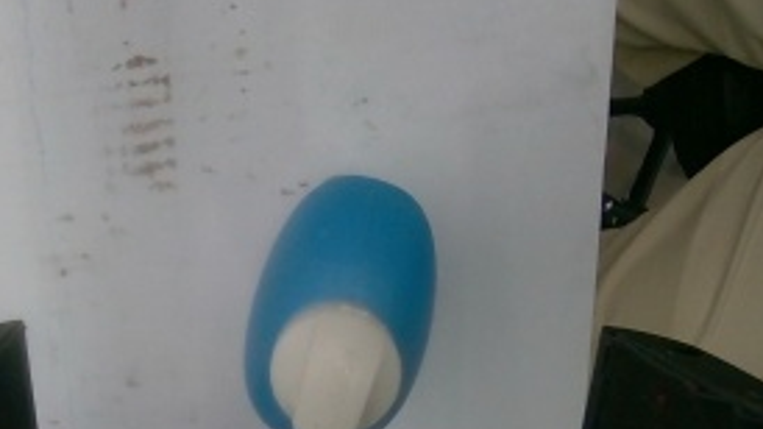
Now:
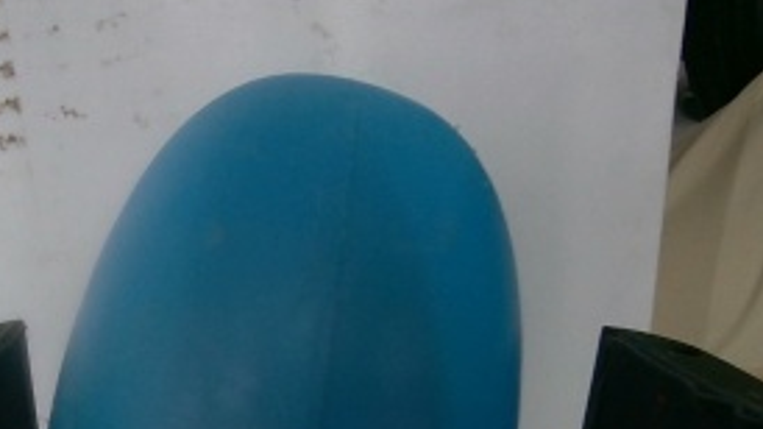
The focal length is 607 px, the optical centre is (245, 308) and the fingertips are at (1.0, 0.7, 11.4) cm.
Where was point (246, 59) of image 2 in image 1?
[322, 142]
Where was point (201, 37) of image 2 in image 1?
[294, 127]
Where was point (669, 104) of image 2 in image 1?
[599, 180]
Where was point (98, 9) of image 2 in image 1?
[231, 108]
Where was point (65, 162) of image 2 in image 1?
[200, 202]
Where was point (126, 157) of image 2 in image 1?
[240, 200]
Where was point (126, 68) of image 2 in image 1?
[245, 143]
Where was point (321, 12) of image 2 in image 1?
[371, 114]
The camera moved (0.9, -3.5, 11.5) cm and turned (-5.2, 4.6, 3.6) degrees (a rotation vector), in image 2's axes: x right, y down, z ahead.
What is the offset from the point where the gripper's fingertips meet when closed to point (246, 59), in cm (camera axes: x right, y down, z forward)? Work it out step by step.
In image 1: (322, 142)
Lens distortion: small, but there's too little parallax to triangulate reliably
Depth ≈ 22.0 cm
Right of the camera = (x − centre x) × depth ÷ focal length = (246 − 245) × 22.0 ÷ 607 = 0.0 cm
Down from the camera = (y − centre y) × depth ÷ focal length = (59 − 308) × 22.0 ÷ 607 = -9.0 cm
Offset = (right, down, depth) − fingertips = (0.0, -9.0, 22.0) − (1.0, 0.7, 11.4) = (-1.0, -9.7, 10.6) cm
Between the fingers? no
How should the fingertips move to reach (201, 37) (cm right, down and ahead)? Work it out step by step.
In image 1: (294, 127)
Lens distortion: small
Without the rotation = (294, 127) rotated by (5.2, -4.6, -3.6) degrees = (232, 64)
Disparity in x = 232 − 201 = 31 px
Pixels from centre = 232 − 245 = -13 px
Depth = (focal length × move right − pixels from centre × move ahead) ÷ disparity = (607 × 0.9 − (-13) × 11.5) ÷ 31 = (546.3 − (-149.5)) ÷ 31 = 695.8 ÷ 31 = 22.4 cm
Right of the camera = (x − centre x) × depth ÷ focal length = (201 − 245) × 22.4 ÷ 607 = -1.6 cm
Down from the camera = (y − centre y) × depth ÷ focal length = (37 − 308) × 22.4 ÷ 607 = -10.0 cm
Offset = (right, down, depth) − fingertips = (-1.6, -10.0, 22.4) − (1.0, 0.7, 11.4) = (-2.6, -10.7, 11.0) cm
Between the fingers? no
